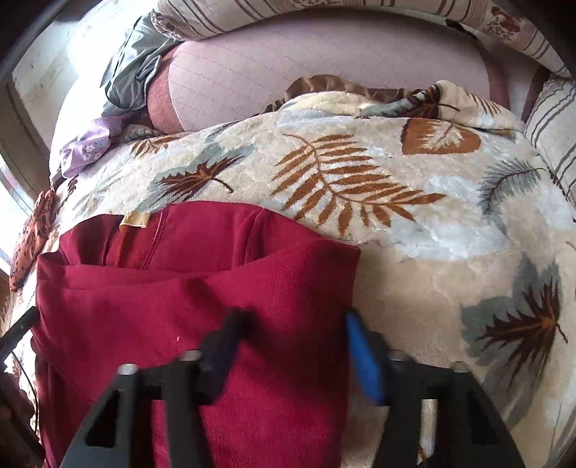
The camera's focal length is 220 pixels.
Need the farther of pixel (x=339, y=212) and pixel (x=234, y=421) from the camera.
pixel (x=339, y=212)

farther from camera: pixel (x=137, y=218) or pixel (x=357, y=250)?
pixel (x=137, y=218)

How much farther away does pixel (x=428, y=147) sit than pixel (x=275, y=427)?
141 mm

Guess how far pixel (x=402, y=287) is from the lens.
130 mm

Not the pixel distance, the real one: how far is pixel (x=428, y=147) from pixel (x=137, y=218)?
343 mm

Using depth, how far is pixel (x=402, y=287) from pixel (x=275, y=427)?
114 mm

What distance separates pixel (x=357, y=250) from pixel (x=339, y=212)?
43 mm

